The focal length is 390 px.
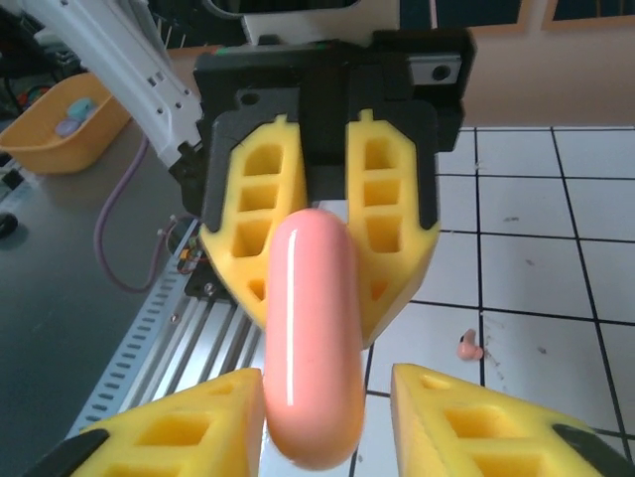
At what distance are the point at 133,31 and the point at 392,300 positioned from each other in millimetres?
362

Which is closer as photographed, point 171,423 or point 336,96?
point 171,423

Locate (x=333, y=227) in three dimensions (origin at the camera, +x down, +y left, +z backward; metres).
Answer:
(-0.004, -0.004, -0.090)

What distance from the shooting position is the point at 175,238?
52.5 centimetres

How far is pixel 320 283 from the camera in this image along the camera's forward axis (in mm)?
85

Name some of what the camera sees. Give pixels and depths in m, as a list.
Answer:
- orange bin (69, 119): 0.761 m

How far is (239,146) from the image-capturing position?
4.59 inches

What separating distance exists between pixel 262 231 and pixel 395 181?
0.133 ft

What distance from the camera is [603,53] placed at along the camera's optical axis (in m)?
0.529

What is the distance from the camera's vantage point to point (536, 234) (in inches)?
17.01

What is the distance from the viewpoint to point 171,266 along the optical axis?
49.0 cm

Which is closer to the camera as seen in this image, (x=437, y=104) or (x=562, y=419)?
(x=562, y=419)

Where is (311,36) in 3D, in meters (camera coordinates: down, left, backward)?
(-0.072, 0.002, -0.135)

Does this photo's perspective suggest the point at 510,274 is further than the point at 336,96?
Yes

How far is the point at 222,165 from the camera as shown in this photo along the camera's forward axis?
116 millimetres

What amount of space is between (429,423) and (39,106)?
91.0cm

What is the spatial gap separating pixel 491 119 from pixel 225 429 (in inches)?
25.40

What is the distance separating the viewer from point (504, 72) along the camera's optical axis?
1.891 feet
